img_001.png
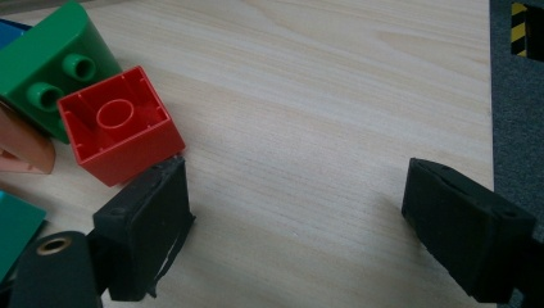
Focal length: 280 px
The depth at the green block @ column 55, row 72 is 0.100 metres.
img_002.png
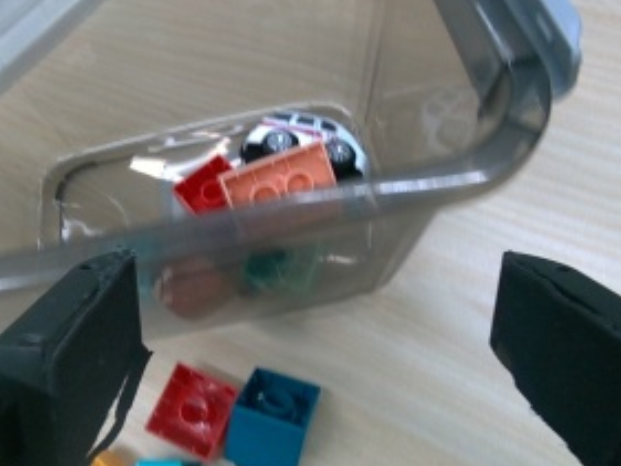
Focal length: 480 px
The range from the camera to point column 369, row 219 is 0.121 metres.
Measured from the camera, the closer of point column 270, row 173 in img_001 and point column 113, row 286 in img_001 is point column 113, row 286 in img_001.
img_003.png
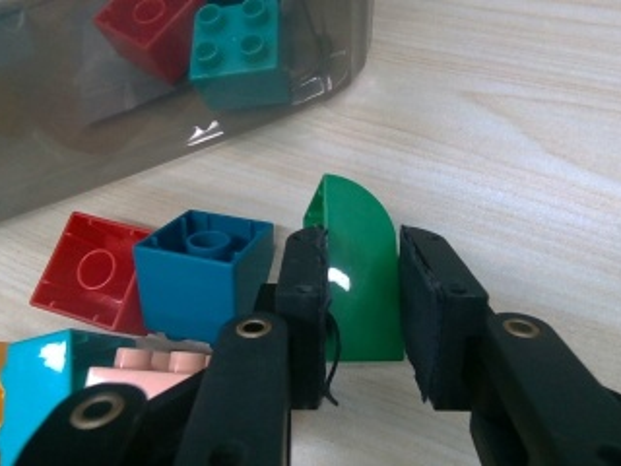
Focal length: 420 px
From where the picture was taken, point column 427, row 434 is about 0.121 metres away.
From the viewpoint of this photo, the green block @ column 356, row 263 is 0.107 metres away.
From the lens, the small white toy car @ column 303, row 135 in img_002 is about 0.233 metres away.
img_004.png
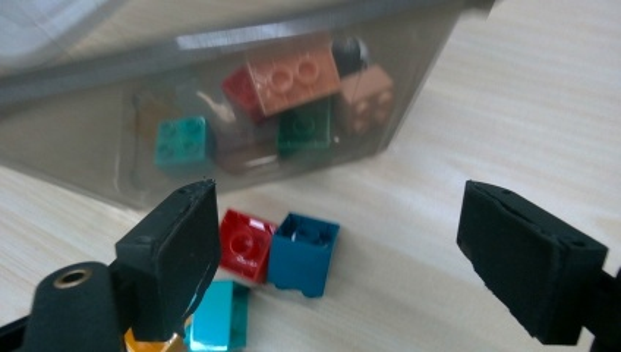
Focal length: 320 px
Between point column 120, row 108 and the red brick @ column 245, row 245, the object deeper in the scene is the red brick @ column 245, row 245.
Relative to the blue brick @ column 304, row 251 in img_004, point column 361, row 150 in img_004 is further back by 0.035 metres.
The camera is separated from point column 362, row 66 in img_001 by 0.140 metres.
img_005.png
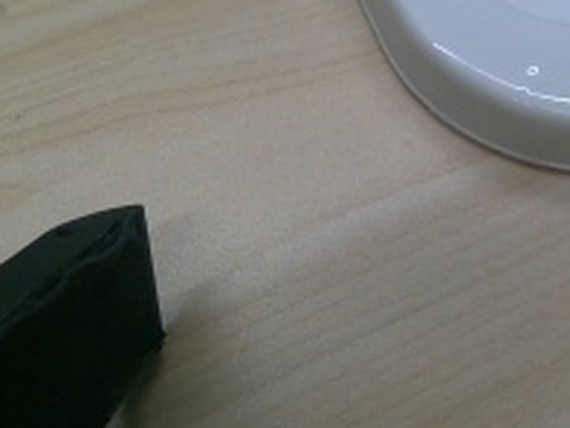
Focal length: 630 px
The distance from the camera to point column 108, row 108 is 0.124 metres.
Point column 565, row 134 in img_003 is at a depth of 0.143 metres.
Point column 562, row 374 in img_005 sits 0.089 metres from the camera.
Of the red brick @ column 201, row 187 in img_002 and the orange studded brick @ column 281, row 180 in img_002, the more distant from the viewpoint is the red brick.
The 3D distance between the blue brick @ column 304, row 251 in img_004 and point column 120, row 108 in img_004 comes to 0.101 metres.
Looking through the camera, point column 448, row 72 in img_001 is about 0.138 metres away.
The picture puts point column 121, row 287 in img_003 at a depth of 0.134 metres.
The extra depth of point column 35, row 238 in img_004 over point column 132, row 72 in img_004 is 0.120 metres.
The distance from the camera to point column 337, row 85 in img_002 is 0.305 metres.
